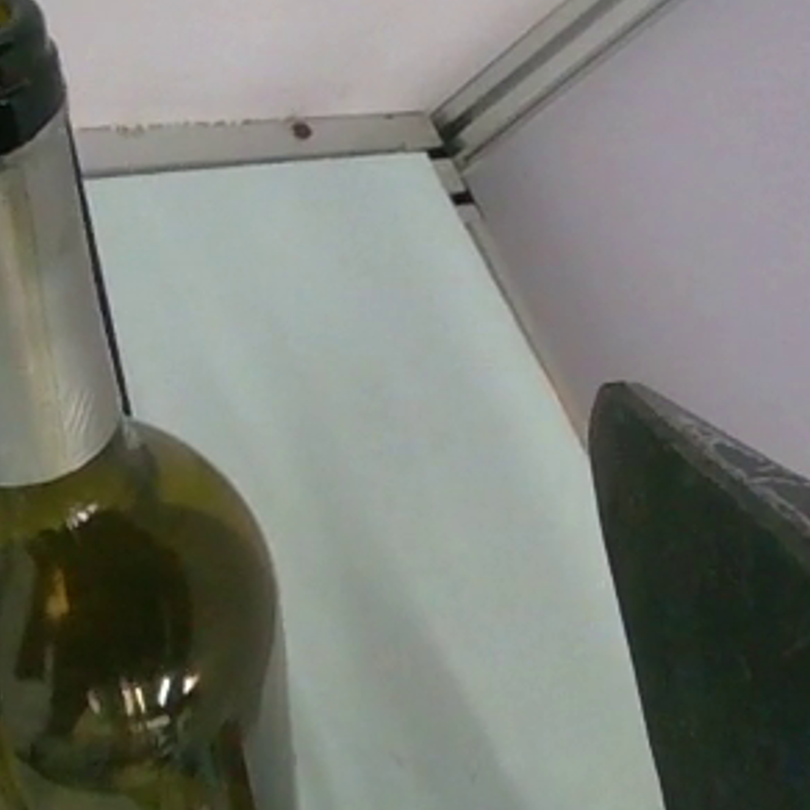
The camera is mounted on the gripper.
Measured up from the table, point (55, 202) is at 22.4 cm.
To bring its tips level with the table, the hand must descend 23.6 cm.
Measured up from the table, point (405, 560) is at 0.0 cm.
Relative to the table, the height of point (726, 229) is 8.5 cm.
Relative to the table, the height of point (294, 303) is 0.0 cm.
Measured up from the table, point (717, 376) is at 3.9 cm.
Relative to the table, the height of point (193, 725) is 16.7 cm.
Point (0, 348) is 20.6 cm above the table.
